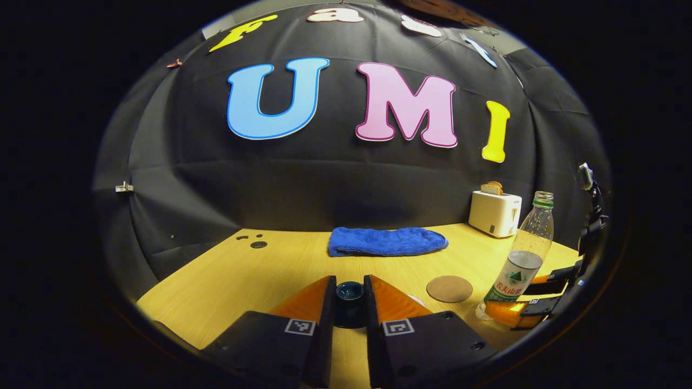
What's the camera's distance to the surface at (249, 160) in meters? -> Approximately 0.461 m.
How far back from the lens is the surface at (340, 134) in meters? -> Approximately 0.467 m.
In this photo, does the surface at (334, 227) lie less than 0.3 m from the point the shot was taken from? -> Nope
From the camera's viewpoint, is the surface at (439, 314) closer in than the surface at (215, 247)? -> Yep
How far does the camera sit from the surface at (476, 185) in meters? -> 0.551 m, roughly.
